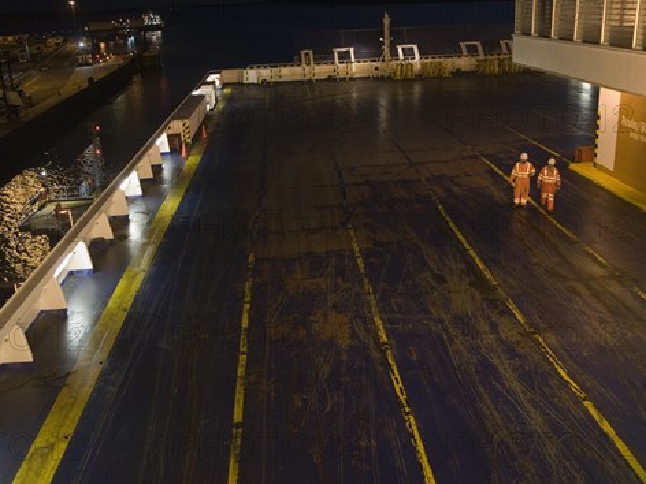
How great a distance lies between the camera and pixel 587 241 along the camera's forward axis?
12.5m

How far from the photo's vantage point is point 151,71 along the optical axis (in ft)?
236

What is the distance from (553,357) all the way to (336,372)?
306cm

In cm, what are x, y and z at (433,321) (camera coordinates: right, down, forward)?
(174, 126, 977)

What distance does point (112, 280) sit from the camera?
11482 millimetres

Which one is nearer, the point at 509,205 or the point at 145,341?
the point at 145,341

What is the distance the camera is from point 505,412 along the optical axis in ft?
24.9

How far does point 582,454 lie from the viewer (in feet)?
22.5

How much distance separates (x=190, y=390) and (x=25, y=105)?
3775 centimetres

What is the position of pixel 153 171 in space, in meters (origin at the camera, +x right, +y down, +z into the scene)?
(-5.22, -2.18, 18.90)

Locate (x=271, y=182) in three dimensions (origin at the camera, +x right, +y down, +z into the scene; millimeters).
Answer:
(-1460, -1690, 17471)

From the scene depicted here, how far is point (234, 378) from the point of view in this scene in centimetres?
847

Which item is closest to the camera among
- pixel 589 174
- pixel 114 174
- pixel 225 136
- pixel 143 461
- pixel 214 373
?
pixel 143 461

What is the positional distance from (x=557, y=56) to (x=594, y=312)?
21.8 ft

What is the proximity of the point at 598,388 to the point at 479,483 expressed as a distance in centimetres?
249

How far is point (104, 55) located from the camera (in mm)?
73931

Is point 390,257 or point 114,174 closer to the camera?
point 390,257

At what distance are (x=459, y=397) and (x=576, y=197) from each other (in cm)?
882

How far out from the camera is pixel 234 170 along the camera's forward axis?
18939mm

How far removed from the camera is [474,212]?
14.4m

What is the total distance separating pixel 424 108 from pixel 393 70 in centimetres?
917

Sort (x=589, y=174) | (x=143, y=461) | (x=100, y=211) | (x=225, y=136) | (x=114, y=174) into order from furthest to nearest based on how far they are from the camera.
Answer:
(x=114, y=174), (x=225, y=136), (x=589, y=174), (x=100, y=211), (x=143, y=461)

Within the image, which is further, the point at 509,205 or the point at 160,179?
the point at 160,179
